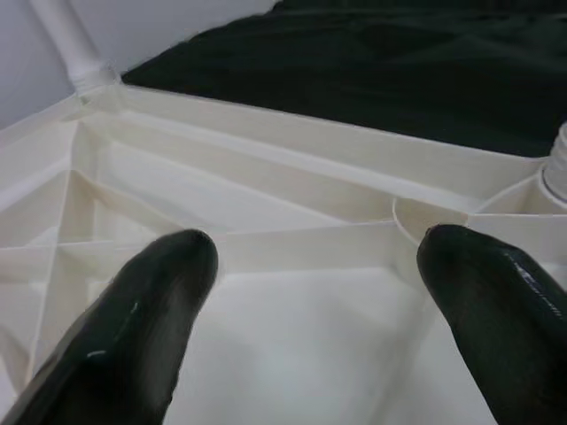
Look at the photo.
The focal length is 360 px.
- Next: point 511,260 or point 310,215, which is closer to the camera?
= point 511,260
- Can you tell how far point 371,285 is from the camera? Give it in mm. A rough figure will do. Number only.
= 174
- How far is point 182,282 from me, looking through this camera? Give it in mm. A rough figure will do. Number only.
= 77
- Less than 30 mm between the lens and point 196,277? Write 1 for yes and 0 for no.
= 0
